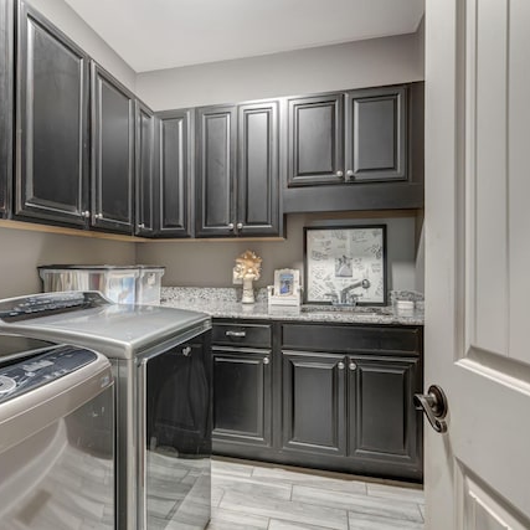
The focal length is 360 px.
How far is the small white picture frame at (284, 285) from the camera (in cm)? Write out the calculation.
Edge pixels: (284, 268), (284, 306)
Real size ≈ 28.3 cm
Size in pixels = 306 − 268 = 38 px
Distance from the camera = focal length × real size ÷ size in pixels = 360 × 28.3 ÷ 38 = 268.1 cm
